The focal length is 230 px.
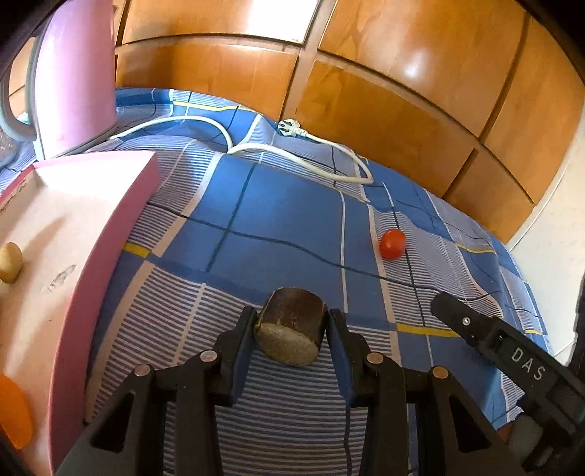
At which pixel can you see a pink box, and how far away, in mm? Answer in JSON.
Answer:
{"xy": [109, 234], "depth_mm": 97}

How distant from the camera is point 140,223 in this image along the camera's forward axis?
0.14 meters

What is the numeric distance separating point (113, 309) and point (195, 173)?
5.52 inches

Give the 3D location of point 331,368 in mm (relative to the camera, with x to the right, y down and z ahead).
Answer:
(24, 65, 116)

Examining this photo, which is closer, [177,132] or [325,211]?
[325,211]

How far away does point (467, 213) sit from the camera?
1.422 ft

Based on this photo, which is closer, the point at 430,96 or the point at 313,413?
the point at 313,413

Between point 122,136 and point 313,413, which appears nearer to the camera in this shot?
point 313,413

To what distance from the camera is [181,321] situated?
0.11 meters

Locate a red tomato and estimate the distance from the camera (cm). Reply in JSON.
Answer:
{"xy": [392, 244], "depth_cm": 19.0}

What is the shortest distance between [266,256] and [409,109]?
373 millimetres

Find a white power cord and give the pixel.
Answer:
(322,168)

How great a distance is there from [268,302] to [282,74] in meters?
0.36

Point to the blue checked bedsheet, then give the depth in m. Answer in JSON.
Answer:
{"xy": [285, 212], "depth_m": 0.191}

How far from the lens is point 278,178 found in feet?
0.69

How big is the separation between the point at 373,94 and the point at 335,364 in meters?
0.40

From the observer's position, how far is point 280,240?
0.17m

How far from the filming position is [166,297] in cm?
11.3

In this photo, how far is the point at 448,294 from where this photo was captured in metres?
0.13

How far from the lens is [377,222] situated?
0.756 feet

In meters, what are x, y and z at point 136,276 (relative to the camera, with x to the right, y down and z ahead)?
(-0.093, 0.013, 0.113)
